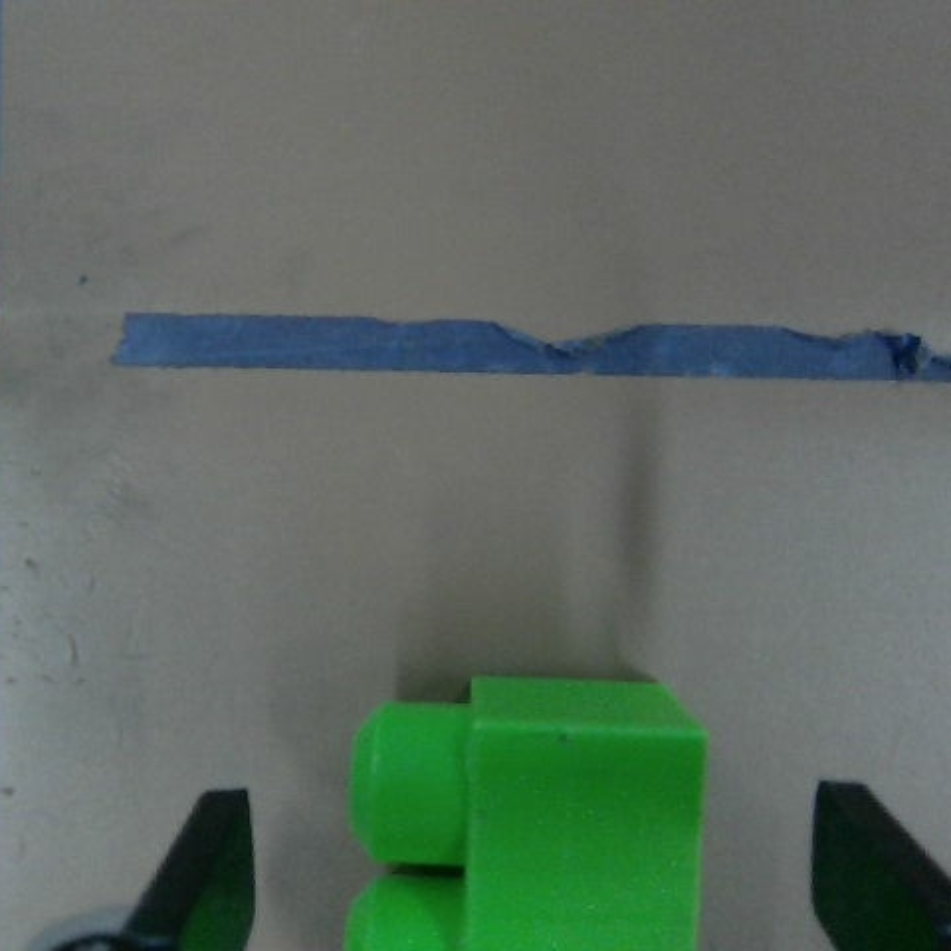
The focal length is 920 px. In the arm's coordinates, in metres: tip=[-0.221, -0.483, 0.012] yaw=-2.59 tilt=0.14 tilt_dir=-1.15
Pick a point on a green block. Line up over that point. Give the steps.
Green block: pixel (567, 811)
Spot straight below the gripper: (527, 807)
Gap right in the picture ≈ 0.005 m
Gap up in the picture ≈ 0.004 m
Picture right, in the arm's axes = (cos(yaw), sin(yaw)) = (cos(-2.59), sin(-2.59)) = (-0.852, -0.524)
Picture up, in the arm's axes = (-sin(yaw), cos(yaw)) = (0.524, -0.852)
Move = gap right × picture right + gap up × picture up = 0.005 × (-0.852, -0.524) + 0.004 × (0.524, -0.852) = (-0.002, -0.006) m
Goal = tip + move = (-0.221, -0.483) + (-0.002, -0.006) = (-0.223, -0.489) m
Distance to move = √((-0.002)² + (-0.006)²) = 0.006 m
Lined up to begin with (within 0.02 m)? 0.006 < 0.02, so yes
